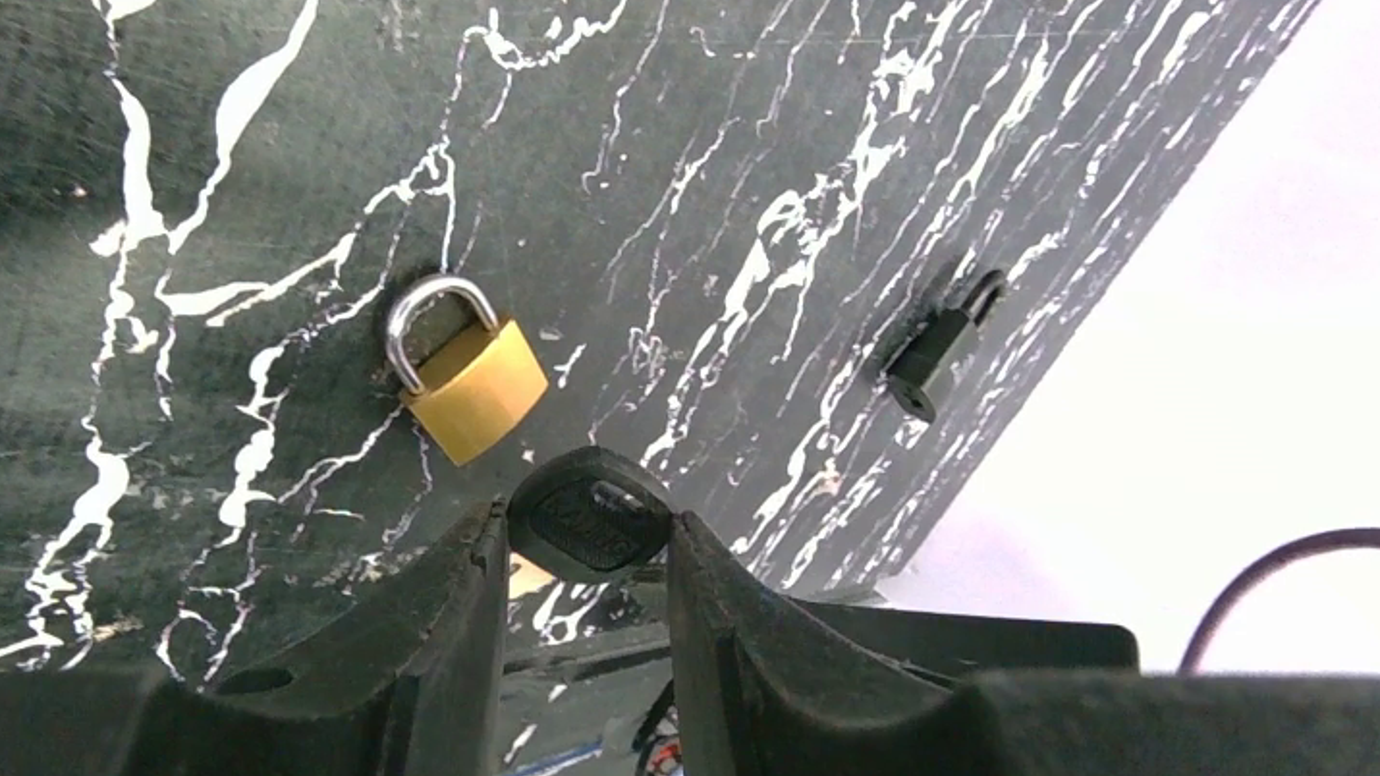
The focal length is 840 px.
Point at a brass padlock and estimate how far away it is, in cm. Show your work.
Pixel: (473, 387)
Edges: (406, 402), (510, 319)
Size in the image = √((510 − 406)² + (402 − 319)²) = 133 px
Physical size ≈ 3.5 cm
Distance = focal length × physical size / size in the image = 840 × 3.5 / 133 = 22.1 cm
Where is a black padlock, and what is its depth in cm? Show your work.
Pixel: (923, 375)
Edges: (903, 406), (989, 273)
Size in the image = √((989 − 903)² + (406 − 273)²) = 158 px
Physical size ≈ 8.5 cm
Distance = focal length × physical size / size in the image = 840 × 8.5 / 158 = 45.2 cm
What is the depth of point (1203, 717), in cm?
3.3
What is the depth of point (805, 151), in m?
0.286
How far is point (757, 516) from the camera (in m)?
0.451
